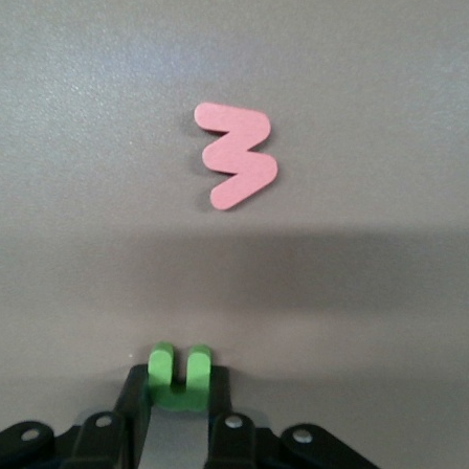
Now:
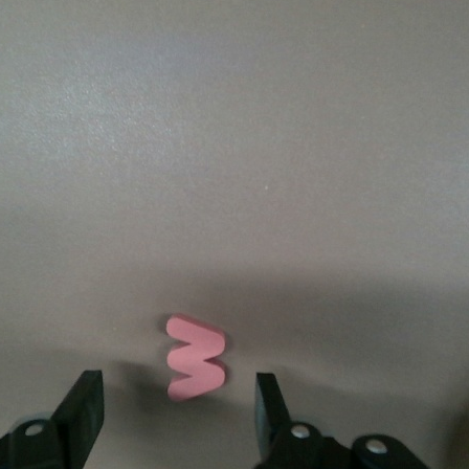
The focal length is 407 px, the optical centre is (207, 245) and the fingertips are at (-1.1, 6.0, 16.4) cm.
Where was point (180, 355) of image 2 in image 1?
[218, 150]
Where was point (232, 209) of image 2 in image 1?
out of view
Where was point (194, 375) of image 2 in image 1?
[238, 172]
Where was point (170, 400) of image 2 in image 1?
[214, 207]
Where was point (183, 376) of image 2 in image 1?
[226, 176]
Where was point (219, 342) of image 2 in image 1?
[262, 124]
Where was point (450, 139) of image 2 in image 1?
out of view
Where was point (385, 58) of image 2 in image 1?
out of view
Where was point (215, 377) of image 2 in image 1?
[265, 170]
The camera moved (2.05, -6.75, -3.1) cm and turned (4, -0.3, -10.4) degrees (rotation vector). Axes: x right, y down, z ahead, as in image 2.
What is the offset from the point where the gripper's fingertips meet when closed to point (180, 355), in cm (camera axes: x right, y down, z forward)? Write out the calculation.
In image 1: (218, 150)
Lens distortion: small
Without the rotation = (218, 150) rotated by (-4, 0.3, 10.4) degrees = (234, 183)
Shift in y = 183 - 355 = -172 px
Pixels from centre = 183 - 245 = -62 px
Depth = (focal length * move down - pixels from centre * move ahead) / shift = (407 * (-6.75) - (-62) * (-3.1)) / (-172) = (-2747.25 - 192.2) / (-172) = -2939.45 / (-172) = 17.1 cm
Right of the camera = (x - centre x) * depth / focal length = (180 - 207) * 17.1 / 407 = -1.1 cm
Down from the camera = (y - centre y) * depth / focal length = (355 - 245) * 17.1 / 407 = 4.6 cm
From the fingertips = (right, down, depth) - fingertips = (-1.1, 4.6, 17.1) - (-1.1, 6.0, 16.4) = (0.0, -1.4, 0.7) cm
Between the fingers? maybe
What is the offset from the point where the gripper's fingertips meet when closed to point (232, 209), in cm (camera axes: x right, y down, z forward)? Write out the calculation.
In image 1: out of view, so can't triangulate
Estimated depth ≈ 17.1 cm
Right of the camera = (x - centre x) * depth / focal length = (232 - 207) * 17.1 / 407 = 1.1 cm
Down from the camera = (y - centre y) * depth / focal length = (209 - 245) * 17.1 / 407 = -1.5 cm
From the fingertips = (right, down, depth) - fingertips = (1.1, -1.5, 17.1) - (-1.1, 6.0, 16.4) = (2.2, -7.5, 0.7) cm
Between the fingers? no
